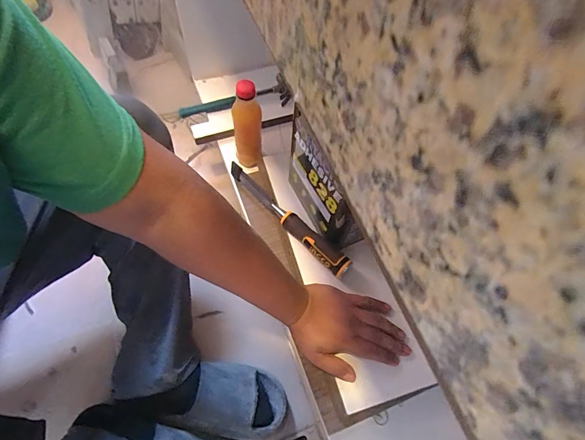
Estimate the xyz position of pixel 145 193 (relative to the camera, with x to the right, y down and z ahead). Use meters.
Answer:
(-0.125, -0.023, 0.295)

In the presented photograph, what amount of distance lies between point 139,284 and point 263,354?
282 mm

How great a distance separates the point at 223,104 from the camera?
0.75 m

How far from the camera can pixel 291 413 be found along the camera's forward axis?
617 millimetres

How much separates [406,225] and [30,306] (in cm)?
81.6

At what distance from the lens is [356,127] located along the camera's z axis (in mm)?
67

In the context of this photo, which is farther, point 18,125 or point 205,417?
point 205,417

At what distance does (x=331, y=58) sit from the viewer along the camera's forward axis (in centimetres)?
6.8

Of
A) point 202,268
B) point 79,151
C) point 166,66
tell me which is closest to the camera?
point 79,151

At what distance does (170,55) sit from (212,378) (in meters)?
0.98

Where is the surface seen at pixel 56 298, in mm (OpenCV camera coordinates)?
(-468, 156, 684)

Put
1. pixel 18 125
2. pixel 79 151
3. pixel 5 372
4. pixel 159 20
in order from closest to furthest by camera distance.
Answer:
pixel 18 125, pixel 79 151, pixel 5 372, pixel 159 20

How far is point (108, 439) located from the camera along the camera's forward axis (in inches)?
19.23

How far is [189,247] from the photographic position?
1.129 feet

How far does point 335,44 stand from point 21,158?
9.93 inches

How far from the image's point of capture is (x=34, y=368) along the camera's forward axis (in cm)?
61.3

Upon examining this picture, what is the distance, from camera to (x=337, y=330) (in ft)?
1.52

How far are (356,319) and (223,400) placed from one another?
0.26 meters

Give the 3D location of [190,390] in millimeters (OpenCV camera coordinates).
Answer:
(-163, 273, 553)

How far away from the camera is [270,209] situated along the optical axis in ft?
1.99

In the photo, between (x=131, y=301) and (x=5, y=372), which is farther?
(x=5, y=372)

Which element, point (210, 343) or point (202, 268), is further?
point (210, 343)

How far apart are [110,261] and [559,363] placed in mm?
564
